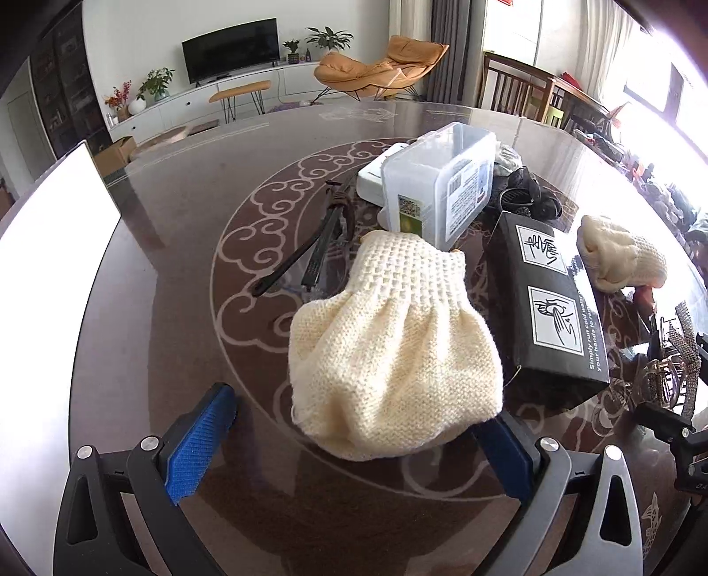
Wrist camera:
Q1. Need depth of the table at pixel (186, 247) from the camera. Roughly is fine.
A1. 170 mm

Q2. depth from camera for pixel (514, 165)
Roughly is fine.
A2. 195 mm

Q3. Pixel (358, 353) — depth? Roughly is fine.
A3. 81 mm

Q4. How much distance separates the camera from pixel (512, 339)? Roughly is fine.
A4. 99 mm

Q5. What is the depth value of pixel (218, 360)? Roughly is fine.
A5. 123 mm

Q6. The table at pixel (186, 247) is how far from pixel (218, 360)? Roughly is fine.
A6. 99 mm

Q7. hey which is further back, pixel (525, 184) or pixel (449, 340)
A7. pixel (525, 184)

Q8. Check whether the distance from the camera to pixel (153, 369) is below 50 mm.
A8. no

